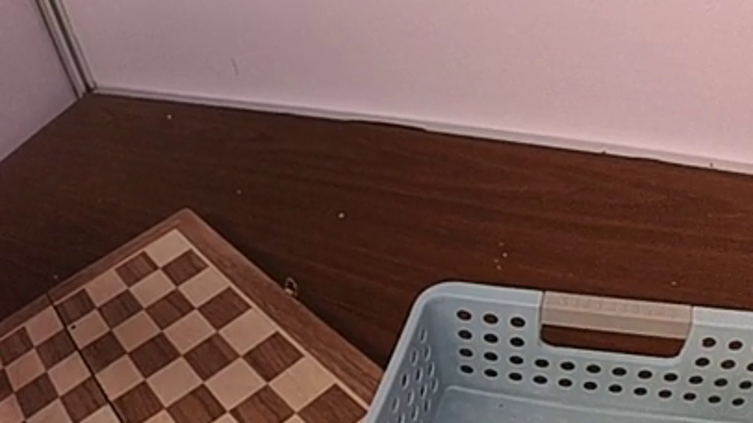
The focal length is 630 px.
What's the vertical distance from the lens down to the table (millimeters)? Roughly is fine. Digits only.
333
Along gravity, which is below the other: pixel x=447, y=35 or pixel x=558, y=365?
pixel x=558, y=365
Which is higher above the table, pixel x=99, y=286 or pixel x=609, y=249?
pixel x=99, y=286
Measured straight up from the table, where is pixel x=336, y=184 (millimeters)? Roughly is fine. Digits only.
0
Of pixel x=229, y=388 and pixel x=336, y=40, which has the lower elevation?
pixel x=229, y=388
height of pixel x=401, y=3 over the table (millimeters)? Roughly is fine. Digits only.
119
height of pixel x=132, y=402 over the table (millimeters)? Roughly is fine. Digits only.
26
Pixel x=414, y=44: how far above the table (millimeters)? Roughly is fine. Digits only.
76
